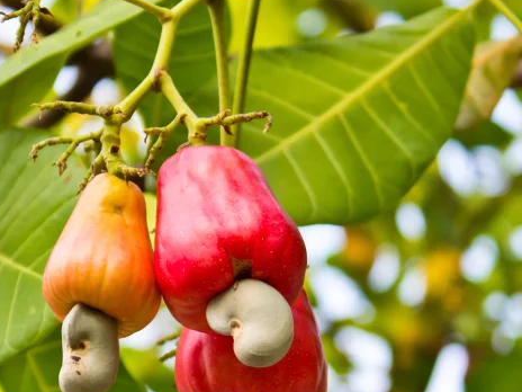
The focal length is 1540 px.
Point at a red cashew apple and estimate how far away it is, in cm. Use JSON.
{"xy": [228, 252], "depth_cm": 67.1}
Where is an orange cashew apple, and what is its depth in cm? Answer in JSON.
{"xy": [100, 284], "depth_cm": 66.8}
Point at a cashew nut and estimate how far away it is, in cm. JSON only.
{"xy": [88, 354], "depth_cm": 66.9}
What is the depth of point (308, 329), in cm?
73.7
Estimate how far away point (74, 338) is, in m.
0.672
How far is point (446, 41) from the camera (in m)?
1.002
